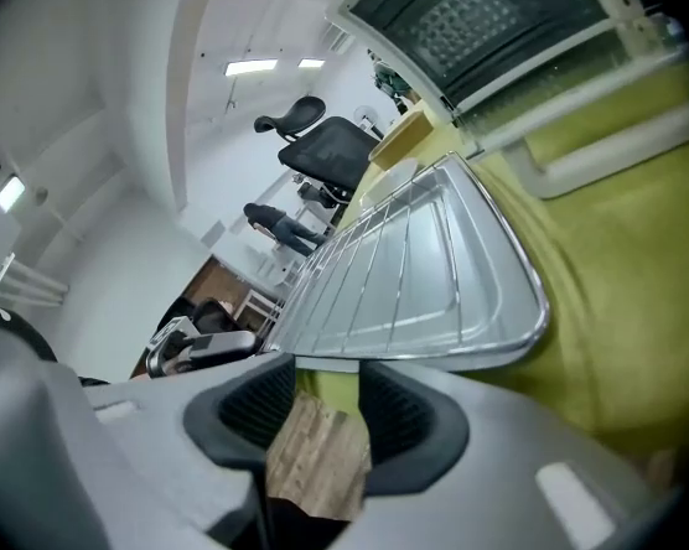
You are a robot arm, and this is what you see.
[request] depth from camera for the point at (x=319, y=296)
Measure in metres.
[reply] ~0.27 m
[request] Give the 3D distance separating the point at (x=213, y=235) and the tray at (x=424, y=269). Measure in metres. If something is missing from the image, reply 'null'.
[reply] ~2.76 m
